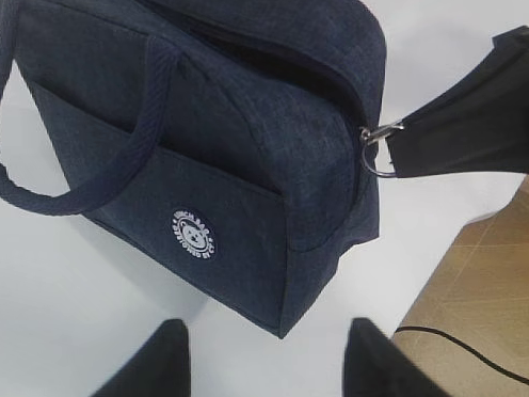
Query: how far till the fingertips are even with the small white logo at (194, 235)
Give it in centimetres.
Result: 16.3 centimetres ahead.
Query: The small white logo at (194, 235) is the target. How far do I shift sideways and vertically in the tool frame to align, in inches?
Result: Aligning the claw with the small white logo at (194, 235) in the end effector's frame takes 1.5 inches to the left and 1.4 inches down.
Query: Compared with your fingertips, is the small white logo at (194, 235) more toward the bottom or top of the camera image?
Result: The small white logo at (194, 235) is nearer the top of the camera image than the fingertips.
